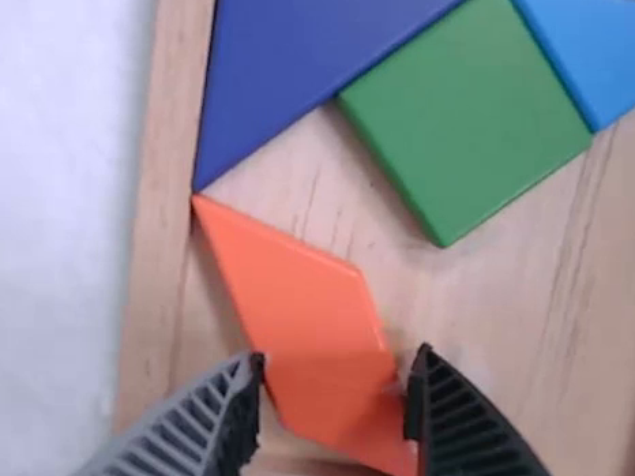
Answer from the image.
depth reading for the spot at pixel (314, 49)	11 cm
camera range to the spot at pixel (119, 71)	12 cm
spatial distance the spot at pixel (108, 53) to the spot at pixel (593, 119)	9 cm
the spot at pixel (581, 353) range from camera	13 cm
